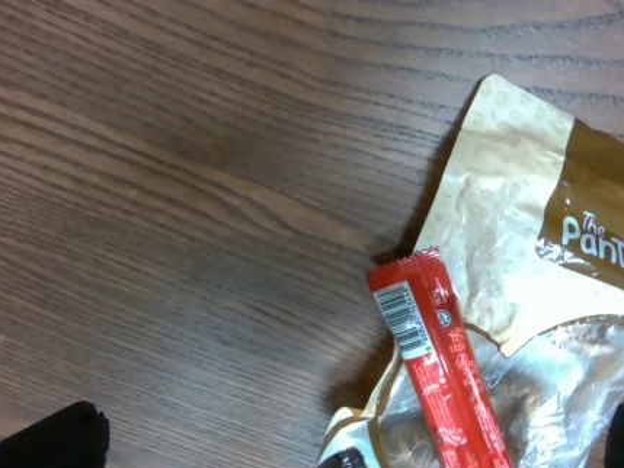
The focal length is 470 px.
> If a hand at the photo's centre retreats from the beige snack pouch, does it go right or left?
left
> If the goal is to get the beige snack pouch nearer the photo's vertical midline, should I tap its left or right side?
right
